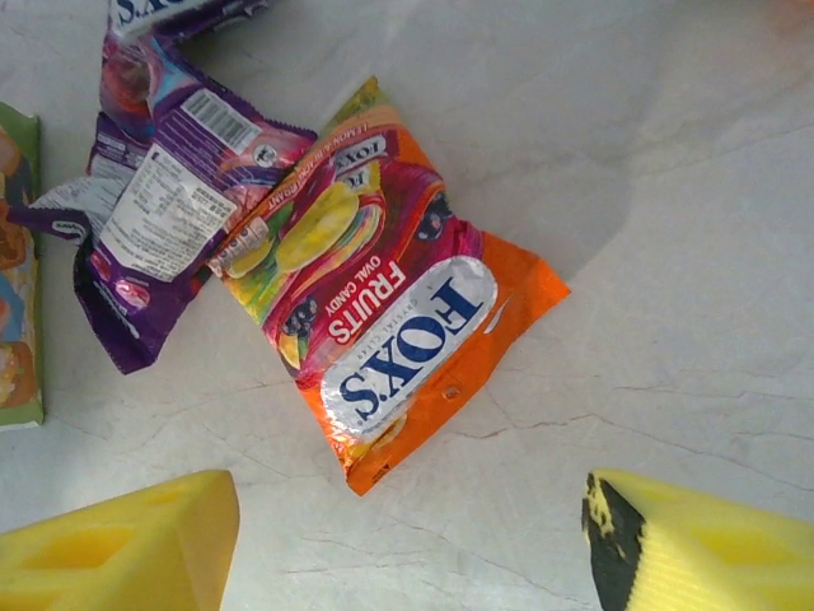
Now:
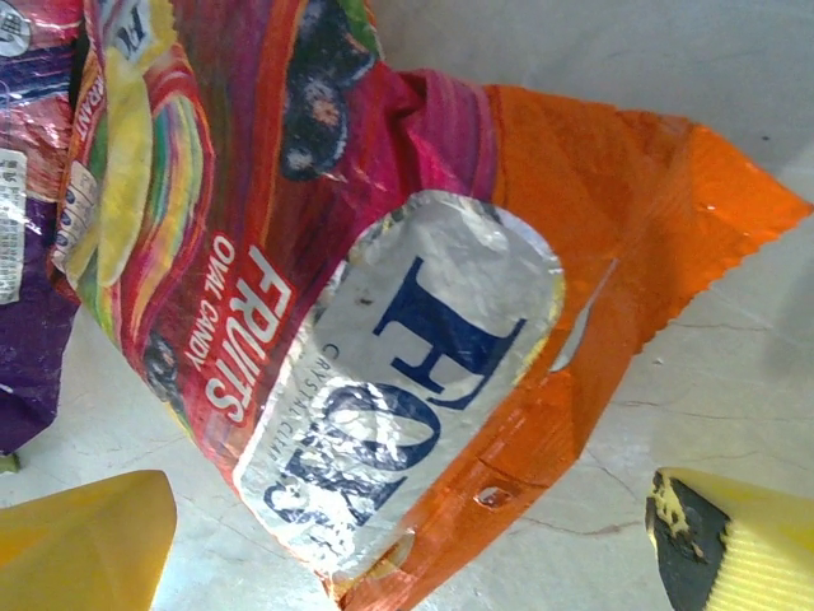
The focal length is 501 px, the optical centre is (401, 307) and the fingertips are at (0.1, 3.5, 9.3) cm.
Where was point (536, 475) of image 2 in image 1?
[469, 384]
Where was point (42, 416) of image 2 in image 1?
[146, 359]
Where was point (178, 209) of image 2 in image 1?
[354, 244]
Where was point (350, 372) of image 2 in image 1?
[419, 311]
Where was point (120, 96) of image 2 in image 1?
[341, 198]
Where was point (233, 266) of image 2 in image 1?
[377, 268]
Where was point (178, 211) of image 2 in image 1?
[354, 245]
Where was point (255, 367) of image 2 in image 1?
[370, 311]
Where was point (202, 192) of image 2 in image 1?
[371, 239]
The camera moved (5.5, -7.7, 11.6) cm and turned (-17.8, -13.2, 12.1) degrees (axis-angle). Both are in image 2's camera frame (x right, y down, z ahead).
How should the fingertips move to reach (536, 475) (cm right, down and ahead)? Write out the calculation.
Match in image 1: (469, 384)
Lens distortion: small
With the camera's turn undone = (469, 384) rotated by (17.8, 13.2, -12.1) degrees = (592, 197)
Parallax in y = 197 - 475 = -278 px
Pixels from centre = 197 - 307 = -110 px
Depth = (focal length * move down - pixels from centre * move ahead) / parallax = (501 * (-7.7) - (-110) * 11.6) / (-278) = (-3857.7 - (-1276)) / (-278) = -2581.7 / (-278) = 9.3 cm
Right of the camera = (x - centre x) * depth / focal length = (536 - 401) * 9.3 / 501 = 2.5 cm
Down from the camera = (y - centre y) * depth / focal length = (475 - 307) * 9.3 / 501 = 3.1 cm
From the fingertips = (right, down, depth) - fingertips = (2.5, 3.1, 9.3) - (0.1, 3.5, 9.3) = (2.4, -0.4, 0.0) cm
Would the fingertips close on that exact spot? maybe
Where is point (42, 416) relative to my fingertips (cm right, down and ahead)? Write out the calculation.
Match in image 1: (146, 359)
Lens distortion: small
With the camera's turn undone = (146, 359) rotated by (17.8, 13.2, -12.1) degrees = (277, 241)
Parallax in x = 277 - 42 = 235 px
Pixels from centre = 277 - 401 = -124 px
Depth = (focal length * move right - pixels from centre * move ahead) / parallax = (501 * 5.5 - (-124) * 11.6) / 235 = (2755.5 - (-1438.4)) / 235 = 4193.9 / 235 = 17.8 cm
Right of the camera ~ -12.9 cm
Down from the camera ~ 4.0 cm
From the fingertips = (right, down, depth) - fingertips = (-12.9, 4.0, 17.8) - (0.1, 3.5, 9.3) = (-13.0, 0.5, 8.5) cm
Would the fingertips close on that exact spot? no
